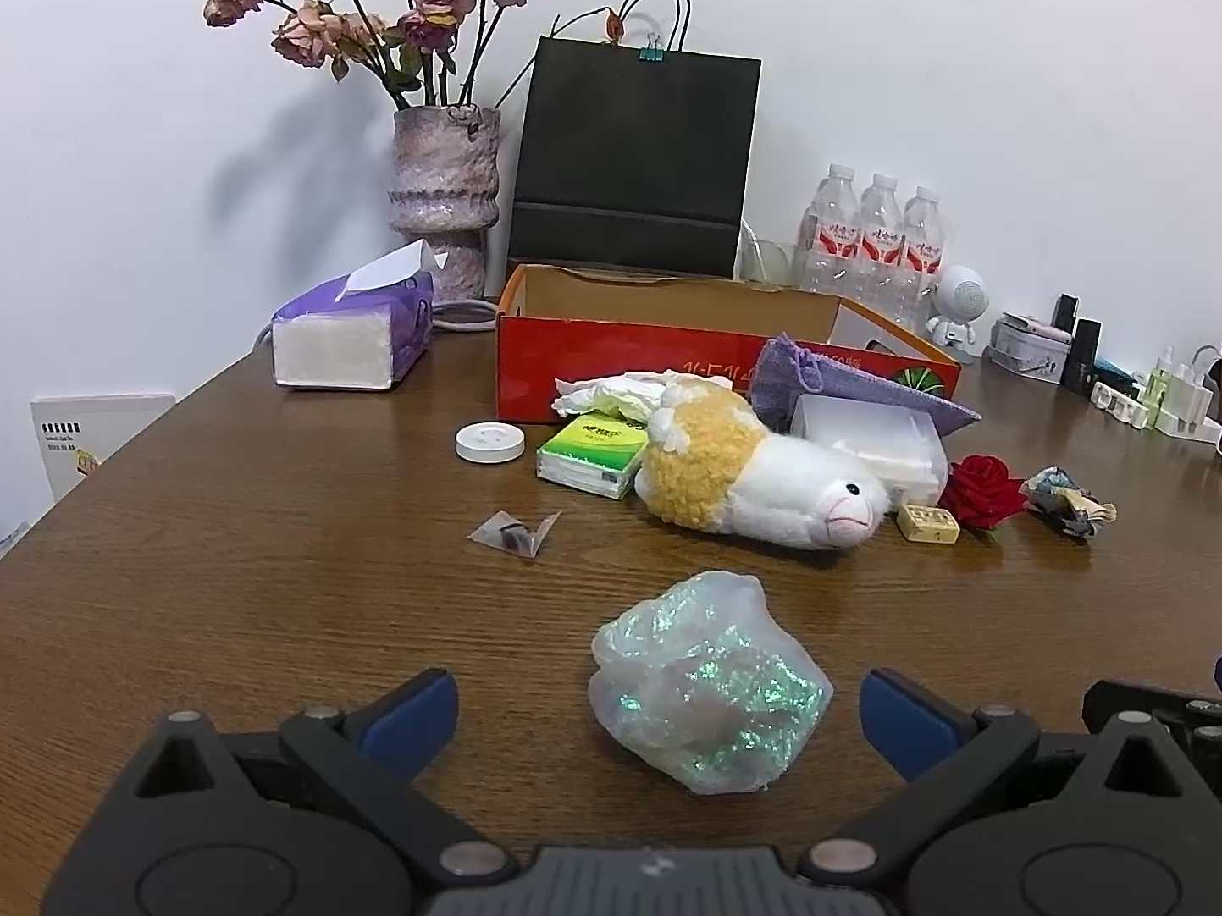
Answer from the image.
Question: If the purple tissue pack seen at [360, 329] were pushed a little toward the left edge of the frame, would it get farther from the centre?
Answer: yes

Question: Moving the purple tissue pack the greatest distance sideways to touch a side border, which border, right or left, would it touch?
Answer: right

